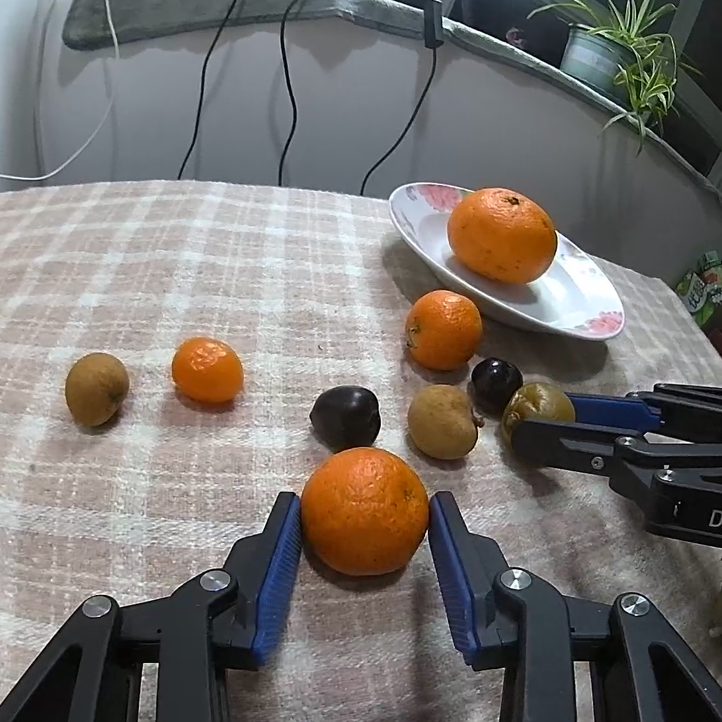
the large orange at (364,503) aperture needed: 3.6 centimetres
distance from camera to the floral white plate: 26.1 centimetres
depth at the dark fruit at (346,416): 14.1 centimetres
